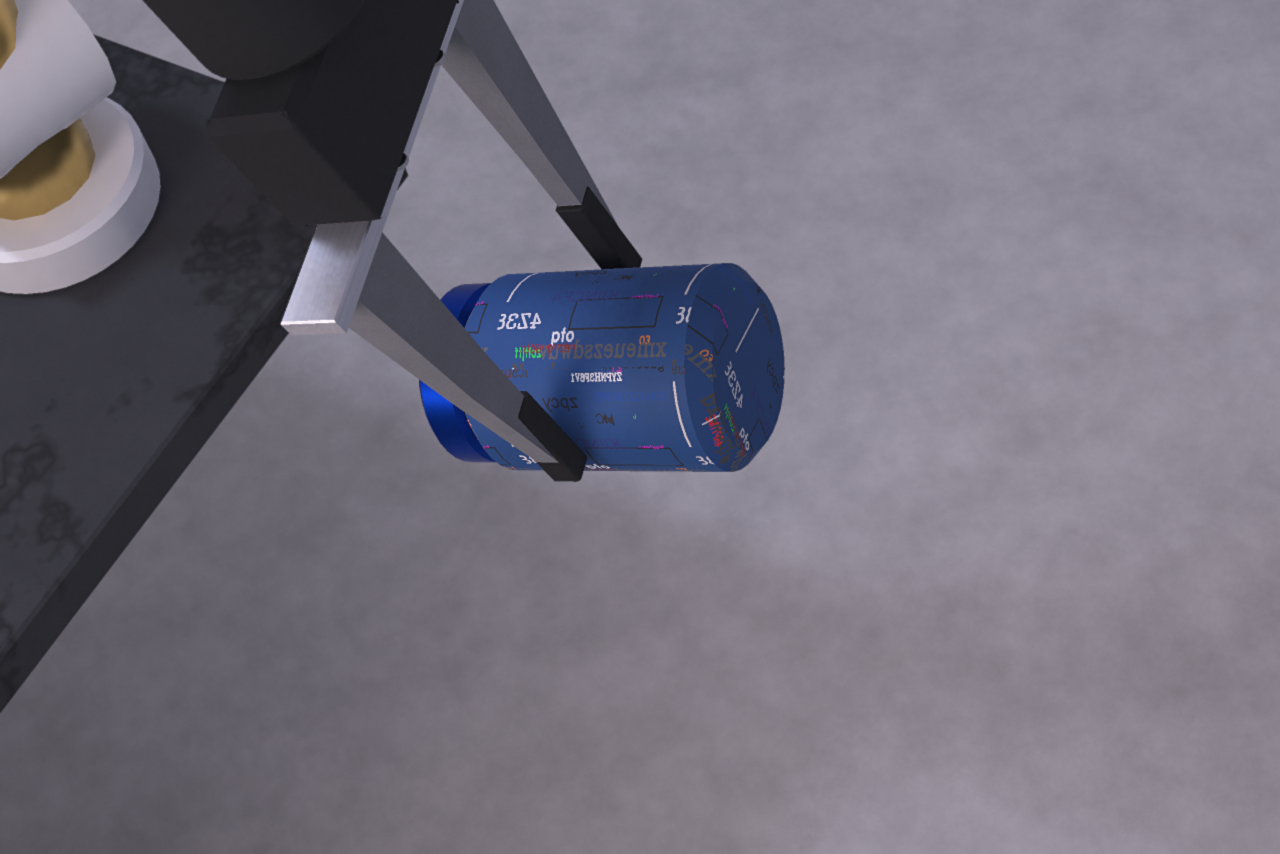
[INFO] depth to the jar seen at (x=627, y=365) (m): 0.557
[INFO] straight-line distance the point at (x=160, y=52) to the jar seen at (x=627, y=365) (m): 1.680
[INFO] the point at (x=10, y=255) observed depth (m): 0.983
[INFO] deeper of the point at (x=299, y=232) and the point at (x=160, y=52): point at (x=160, y=52)
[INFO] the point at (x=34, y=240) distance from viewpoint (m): 0.985
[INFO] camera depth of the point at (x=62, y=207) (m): 0.996
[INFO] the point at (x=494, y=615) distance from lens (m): 1.661
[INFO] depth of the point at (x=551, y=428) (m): 0.561
